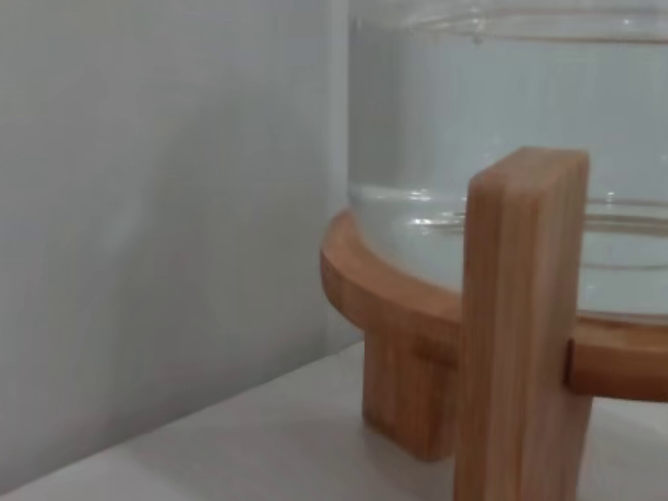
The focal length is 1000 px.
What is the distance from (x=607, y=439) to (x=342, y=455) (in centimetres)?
9.9

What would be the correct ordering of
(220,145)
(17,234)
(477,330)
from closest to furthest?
(477,330), (17,234), (220,145)

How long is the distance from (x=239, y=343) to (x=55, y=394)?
0.09 meters

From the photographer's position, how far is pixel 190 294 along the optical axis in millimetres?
389

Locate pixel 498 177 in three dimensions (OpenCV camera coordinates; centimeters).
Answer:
(3.0, -1.3, 19.0)

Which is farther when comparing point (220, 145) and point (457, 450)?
point (220, 145)

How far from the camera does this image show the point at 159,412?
39.2cm

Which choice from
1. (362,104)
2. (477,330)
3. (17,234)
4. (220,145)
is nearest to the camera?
(477,330)

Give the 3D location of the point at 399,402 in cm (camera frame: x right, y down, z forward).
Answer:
(2.4, 5.6, 36.6)

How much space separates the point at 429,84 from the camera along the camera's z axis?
0.737 ft

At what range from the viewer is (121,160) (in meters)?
0.35

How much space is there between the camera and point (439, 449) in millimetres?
361

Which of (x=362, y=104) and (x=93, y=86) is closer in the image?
(x=362, y=104)

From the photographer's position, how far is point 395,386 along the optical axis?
367 millimetres

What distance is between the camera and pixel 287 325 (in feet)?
1.43

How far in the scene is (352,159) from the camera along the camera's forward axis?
0.27 metres

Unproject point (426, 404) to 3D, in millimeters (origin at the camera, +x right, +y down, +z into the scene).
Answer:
(32, 55, 356)

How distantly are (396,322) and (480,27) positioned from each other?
6.9 centimetres

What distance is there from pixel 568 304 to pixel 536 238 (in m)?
0.03

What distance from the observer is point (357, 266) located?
25.8 centimetres

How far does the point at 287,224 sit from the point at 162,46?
100 mm

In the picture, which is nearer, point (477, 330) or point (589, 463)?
point (477, 330)

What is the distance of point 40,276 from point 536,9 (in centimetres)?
19.0
